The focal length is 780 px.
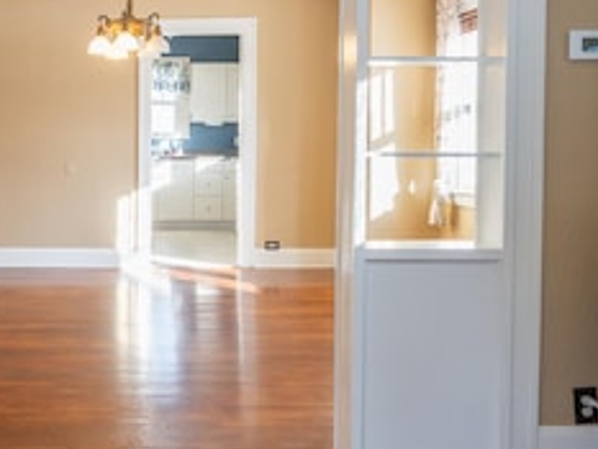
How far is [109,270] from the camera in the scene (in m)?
6.94

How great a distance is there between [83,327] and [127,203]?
8.34 ft

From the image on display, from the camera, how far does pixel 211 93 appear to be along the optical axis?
11592 millimetres

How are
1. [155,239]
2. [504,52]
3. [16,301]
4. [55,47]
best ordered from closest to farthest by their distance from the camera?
[504,52]
[16,301]
[55,47]
[155,239]

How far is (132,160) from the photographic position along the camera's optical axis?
7144 millimetres

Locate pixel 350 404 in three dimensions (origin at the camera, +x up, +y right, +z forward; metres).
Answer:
(-0.62, 0.15, 2.91)

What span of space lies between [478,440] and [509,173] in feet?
3.05

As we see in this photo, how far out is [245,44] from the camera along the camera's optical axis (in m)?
7.26

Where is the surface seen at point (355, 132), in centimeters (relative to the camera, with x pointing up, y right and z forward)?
(33, 18, 283)

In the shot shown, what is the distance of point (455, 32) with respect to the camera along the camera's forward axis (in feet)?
21.6

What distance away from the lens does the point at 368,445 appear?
9.52 feet

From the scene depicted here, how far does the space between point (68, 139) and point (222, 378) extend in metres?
3.88

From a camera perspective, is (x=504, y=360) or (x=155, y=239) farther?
(x=155, y=239)

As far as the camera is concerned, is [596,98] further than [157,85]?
No

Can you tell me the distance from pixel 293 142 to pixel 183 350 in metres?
3.42

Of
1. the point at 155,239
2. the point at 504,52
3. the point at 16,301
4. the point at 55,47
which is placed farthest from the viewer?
the point at 155,239

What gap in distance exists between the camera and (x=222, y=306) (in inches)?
222

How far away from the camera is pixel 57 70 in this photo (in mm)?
6921

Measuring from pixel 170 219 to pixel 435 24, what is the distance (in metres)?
5.81

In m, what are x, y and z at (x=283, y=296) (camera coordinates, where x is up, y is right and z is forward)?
(-0.53, -0.16, 6.10)

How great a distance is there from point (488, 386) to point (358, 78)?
3.81ft

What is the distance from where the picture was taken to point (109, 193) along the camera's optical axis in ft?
23.4
